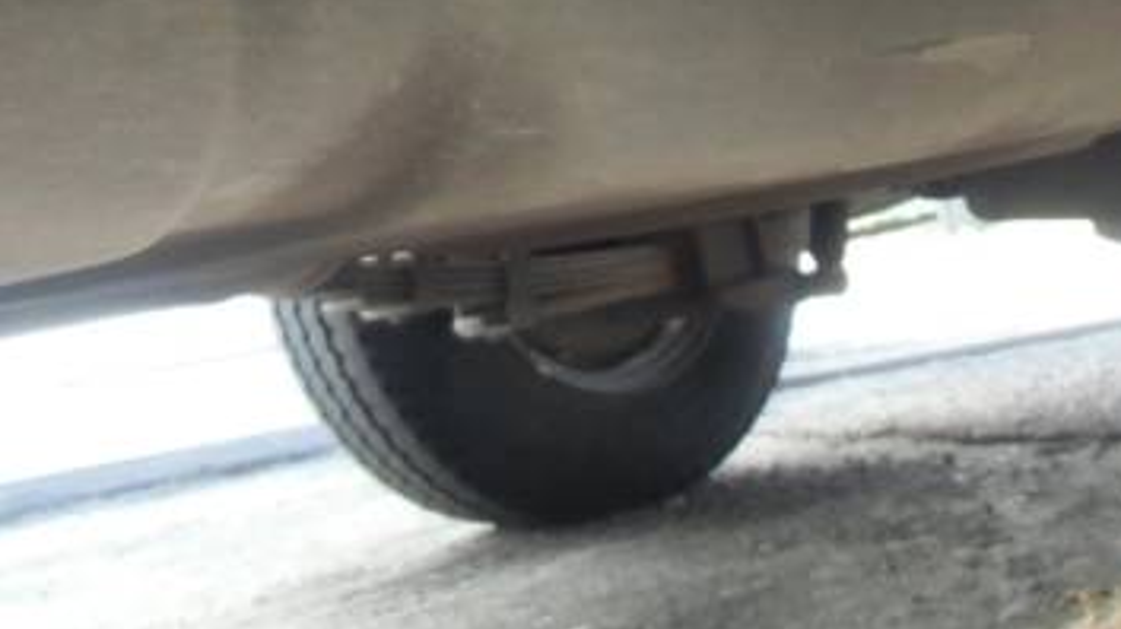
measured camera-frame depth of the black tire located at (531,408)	3.33 metres
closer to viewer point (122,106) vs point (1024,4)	point (122,106)
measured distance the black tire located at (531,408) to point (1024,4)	1.77 metres
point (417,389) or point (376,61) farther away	point (417,389)
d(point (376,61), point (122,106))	0.15 metres
